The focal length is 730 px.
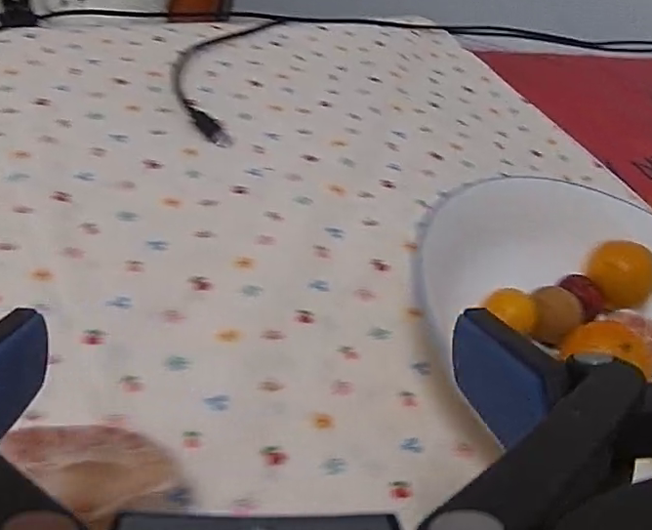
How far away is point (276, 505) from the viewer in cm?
23.3

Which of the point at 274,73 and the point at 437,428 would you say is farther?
the point at 274,73

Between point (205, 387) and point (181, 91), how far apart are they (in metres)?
0.208

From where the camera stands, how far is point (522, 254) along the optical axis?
1.153ft

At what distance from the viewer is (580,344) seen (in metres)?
0.285

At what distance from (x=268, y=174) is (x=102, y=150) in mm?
87

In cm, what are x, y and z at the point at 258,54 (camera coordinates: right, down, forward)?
(-4.6, -14.6, 49.0)

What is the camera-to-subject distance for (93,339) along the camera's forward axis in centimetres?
26.2

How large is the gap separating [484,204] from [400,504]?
0.517 feet

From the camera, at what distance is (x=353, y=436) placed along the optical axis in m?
0.263

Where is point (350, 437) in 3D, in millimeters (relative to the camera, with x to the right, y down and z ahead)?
(10, 64, 263)

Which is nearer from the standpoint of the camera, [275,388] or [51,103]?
[275,388]

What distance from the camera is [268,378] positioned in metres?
0.274

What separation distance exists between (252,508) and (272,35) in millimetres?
386

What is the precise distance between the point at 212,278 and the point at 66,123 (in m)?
0.133

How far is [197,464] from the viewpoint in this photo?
0.236 metres

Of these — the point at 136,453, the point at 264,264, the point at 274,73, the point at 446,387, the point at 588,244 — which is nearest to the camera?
the point at 136,453

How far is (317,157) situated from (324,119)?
0.050 metres

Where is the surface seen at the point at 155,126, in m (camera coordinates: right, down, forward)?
(-0.093, -0.075, 0.386)

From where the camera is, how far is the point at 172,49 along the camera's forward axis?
463mm

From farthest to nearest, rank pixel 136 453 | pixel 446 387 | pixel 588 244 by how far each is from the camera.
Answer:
1. pixel 588 244
2. pixel 446 387
3. pixel 136 453

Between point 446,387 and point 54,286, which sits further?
point 446,387

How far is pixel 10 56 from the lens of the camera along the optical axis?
403 mm
